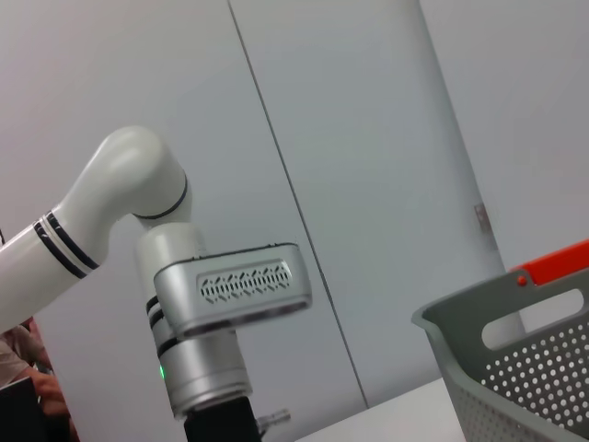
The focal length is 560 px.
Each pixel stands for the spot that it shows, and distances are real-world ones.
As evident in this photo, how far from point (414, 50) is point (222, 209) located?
1.187 ft

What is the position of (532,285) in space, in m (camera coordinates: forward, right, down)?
(0.528, 0.218, 0.058)

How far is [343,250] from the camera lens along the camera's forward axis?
83.1cm

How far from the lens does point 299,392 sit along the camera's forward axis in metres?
0.83

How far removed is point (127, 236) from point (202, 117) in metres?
0.20

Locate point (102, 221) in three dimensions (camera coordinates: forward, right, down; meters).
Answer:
(0.430, -0.151, -0.002)

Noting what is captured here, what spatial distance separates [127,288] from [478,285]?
48.8cm

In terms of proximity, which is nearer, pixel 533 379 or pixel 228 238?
pixel 533 379

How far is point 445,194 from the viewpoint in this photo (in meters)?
0.84

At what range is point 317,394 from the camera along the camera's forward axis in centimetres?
83.1

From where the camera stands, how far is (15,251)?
1.389 feet

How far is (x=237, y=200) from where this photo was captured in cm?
80.1

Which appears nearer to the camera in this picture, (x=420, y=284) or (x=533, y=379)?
(x=533, y=379)

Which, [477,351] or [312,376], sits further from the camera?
[312,376]

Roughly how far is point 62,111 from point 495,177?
60.4 centimetres

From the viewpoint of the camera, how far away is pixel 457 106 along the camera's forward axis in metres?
0.81

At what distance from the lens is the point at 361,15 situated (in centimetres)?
79.7

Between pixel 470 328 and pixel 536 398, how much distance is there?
0.09m

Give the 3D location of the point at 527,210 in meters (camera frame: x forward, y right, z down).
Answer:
(0.760, 0.308, -0.018)

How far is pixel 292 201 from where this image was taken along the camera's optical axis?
2.668 feet

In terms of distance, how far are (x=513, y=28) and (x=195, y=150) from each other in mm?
442
